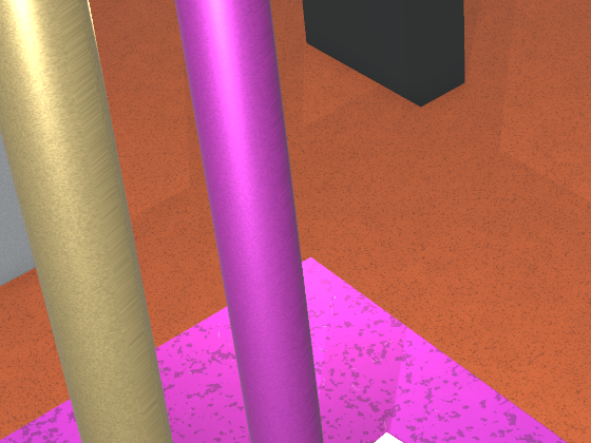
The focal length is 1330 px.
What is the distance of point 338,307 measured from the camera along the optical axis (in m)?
1.27

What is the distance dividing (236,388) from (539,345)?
119.0 cm

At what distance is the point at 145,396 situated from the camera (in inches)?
30.55

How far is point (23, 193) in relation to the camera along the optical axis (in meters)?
0.67

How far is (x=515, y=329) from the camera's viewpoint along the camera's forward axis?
2328 millimetres

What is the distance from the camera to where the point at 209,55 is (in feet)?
2.06

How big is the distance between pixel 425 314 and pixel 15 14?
1839 millimetres

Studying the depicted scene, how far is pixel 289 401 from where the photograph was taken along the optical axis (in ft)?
2.54

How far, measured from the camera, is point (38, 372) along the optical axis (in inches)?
92.65

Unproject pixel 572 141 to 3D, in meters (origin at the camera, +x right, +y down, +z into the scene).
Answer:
(0.570, -0.164, 2.747)

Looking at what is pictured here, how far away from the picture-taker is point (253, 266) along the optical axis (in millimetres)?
707

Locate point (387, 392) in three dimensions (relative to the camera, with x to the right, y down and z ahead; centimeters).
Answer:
(8.2, 15.2, 118.0)

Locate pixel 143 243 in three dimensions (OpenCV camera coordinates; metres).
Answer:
(-0.299, 0.042, 2.616)

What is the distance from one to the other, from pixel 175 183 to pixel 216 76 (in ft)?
7.02

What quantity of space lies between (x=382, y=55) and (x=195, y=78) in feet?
7.57

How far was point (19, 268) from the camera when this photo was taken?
8.389 feet
